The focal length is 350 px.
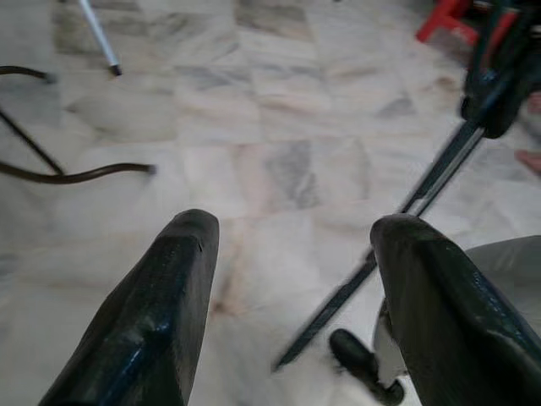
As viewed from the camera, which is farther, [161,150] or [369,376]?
[161,150]

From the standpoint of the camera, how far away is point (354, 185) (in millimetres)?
1031

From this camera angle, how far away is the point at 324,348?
77.9cm

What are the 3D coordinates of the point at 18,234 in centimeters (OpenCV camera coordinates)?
(-62.6, 7.8, 83.5)

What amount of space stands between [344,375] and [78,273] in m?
0.66

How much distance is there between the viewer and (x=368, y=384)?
2.424 feet

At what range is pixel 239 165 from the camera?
1001 millimetres

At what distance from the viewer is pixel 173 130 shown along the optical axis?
1.03 metres

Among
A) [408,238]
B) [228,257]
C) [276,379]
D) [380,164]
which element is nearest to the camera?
[408,238]

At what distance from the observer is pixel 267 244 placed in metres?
0.89

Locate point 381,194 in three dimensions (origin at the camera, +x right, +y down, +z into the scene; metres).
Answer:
(0.325, -0.026, 1.031)

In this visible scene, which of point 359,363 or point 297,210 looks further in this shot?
point 297,210

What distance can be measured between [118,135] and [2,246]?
398 millimetres

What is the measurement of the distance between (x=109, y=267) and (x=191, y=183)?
29.4 cm

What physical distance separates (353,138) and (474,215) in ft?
1.45

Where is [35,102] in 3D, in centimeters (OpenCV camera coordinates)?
(-69.3, -29.1, 98.9)

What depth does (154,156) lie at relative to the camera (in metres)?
0.97

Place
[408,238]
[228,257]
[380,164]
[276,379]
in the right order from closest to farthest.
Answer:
[408,238] < [276,379] < [228,257] < [380,164]

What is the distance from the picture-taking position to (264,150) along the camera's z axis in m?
1.04

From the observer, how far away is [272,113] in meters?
1.13

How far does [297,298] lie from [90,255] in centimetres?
51.3

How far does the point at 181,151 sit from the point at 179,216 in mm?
945

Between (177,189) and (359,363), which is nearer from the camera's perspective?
(359,363)
